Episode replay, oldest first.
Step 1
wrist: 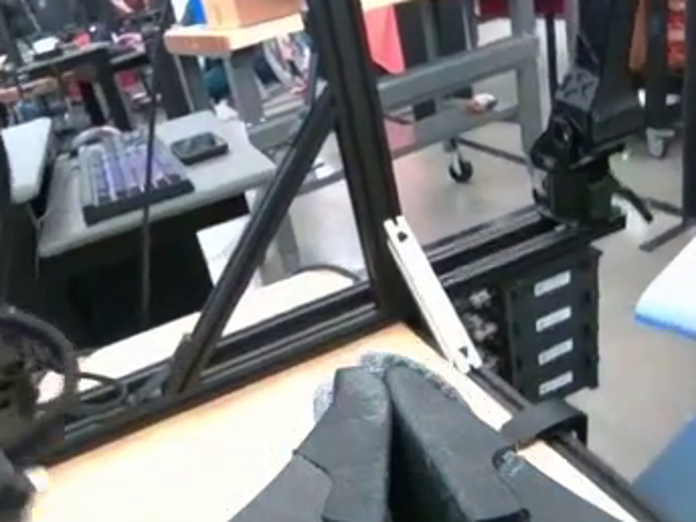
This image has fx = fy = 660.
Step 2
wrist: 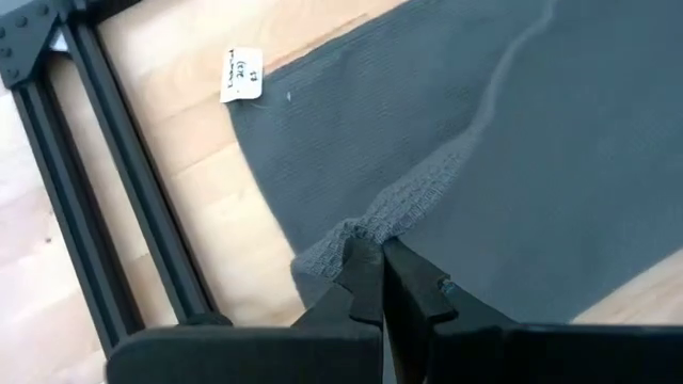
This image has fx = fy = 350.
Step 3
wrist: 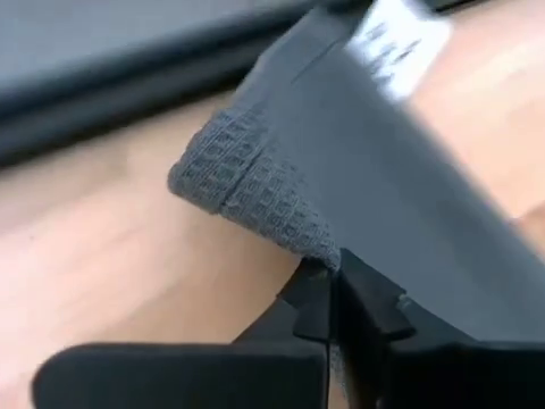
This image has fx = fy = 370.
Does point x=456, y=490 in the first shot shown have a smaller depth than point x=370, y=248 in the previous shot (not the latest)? Yes.
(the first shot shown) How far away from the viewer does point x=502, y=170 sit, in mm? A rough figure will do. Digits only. 2917
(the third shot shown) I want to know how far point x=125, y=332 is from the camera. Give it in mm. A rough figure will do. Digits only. 132
